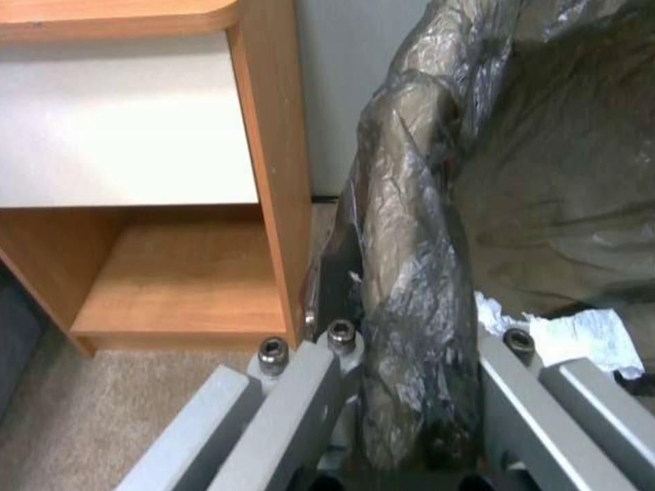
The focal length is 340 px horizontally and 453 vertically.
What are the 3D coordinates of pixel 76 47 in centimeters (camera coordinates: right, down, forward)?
(-21.7, -12.9, 28.6)

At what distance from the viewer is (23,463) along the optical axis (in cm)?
50.7

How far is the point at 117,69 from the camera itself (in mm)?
296

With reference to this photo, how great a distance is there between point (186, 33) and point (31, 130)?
204 millimetres

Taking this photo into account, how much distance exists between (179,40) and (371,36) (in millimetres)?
390

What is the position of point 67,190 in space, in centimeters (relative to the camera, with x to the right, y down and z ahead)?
(-29.6, -4.7, 37.6)

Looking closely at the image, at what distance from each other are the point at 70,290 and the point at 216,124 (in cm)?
41.9

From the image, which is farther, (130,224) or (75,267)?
(130,224)

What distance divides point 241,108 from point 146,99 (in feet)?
0.29

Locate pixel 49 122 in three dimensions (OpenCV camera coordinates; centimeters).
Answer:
(-27.7, -9.2, 32.9)

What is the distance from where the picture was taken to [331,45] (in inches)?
23.49

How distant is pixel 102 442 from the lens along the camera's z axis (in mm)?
517

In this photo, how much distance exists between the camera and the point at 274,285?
585 millimetres

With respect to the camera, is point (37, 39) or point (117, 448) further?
point (117, 448)

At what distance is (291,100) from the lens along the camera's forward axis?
0.52 meters

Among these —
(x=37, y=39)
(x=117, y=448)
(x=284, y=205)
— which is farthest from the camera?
(x=117, y=448)

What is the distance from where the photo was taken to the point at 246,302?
568 mm

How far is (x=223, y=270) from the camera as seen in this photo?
1.993ft

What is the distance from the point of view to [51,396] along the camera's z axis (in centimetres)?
56.1

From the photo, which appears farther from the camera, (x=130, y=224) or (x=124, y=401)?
(x=130, y=224)

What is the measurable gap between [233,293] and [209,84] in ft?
1.08

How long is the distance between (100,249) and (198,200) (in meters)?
0.37

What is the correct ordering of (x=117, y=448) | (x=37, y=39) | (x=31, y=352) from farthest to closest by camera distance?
(x=31, y=352)
(x=117, y=448)
(x=37, y=39)
